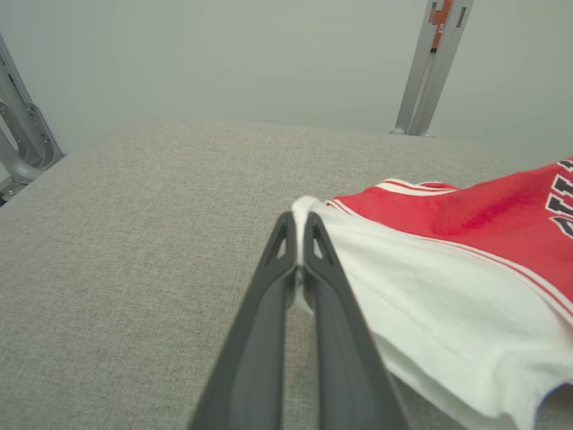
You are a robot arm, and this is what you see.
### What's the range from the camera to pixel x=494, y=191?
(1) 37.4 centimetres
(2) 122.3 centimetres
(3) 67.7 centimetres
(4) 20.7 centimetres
(4)

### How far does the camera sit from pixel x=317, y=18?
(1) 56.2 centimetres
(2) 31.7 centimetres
(1)

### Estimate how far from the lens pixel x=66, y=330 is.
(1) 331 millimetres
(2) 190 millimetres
(2)

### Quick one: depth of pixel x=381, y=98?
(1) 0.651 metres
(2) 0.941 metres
(1)

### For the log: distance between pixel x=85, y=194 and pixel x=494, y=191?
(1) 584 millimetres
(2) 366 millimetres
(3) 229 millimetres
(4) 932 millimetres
(2)

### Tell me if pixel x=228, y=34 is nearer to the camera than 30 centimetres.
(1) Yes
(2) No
(2)

